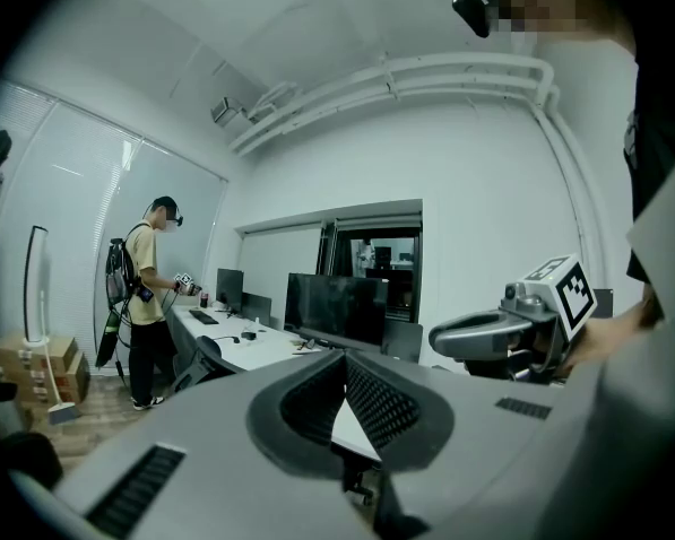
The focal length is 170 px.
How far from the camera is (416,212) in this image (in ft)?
3.753

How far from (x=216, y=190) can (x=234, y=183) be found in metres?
0.276

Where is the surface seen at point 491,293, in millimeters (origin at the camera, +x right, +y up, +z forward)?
(832, -128, 735)

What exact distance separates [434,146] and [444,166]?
0.218 meters

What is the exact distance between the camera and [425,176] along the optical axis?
1004 millimetres

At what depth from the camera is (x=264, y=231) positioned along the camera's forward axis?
1.899 m

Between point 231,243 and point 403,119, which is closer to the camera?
point 403,119

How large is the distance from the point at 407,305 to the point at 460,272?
435mm

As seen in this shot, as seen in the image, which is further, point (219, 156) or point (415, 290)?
point (219, 156)

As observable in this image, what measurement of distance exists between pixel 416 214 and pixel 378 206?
0.293 m

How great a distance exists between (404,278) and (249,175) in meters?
2.395

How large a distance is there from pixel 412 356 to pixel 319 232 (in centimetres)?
120.2

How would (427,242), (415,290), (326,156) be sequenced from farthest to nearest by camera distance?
(326,156), (415,290), (427,242)

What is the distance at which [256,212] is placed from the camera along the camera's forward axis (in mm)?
1808

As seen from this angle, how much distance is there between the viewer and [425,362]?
2.698 ft

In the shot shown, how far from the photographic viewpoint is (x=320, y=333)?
2.949 feet

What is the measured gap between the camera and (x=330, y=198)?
52.47 inches

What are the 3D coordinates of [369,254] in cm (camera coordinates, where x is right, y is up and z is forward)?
(25.9, 12.5, 137.4)

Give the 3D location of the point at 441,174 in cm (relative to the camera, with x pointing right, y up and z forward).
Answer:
(70.1, 64.5, 95.5)

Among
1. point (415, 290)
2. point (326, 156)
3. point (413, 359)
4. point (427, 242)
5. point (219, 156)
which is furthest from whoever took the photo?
point (219, 156)

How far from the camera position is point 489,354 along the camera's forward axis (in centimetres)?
12.2

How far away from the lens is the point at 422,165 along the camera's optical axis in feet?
3.365

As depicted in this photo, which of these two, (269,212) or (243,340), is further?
(269,212)
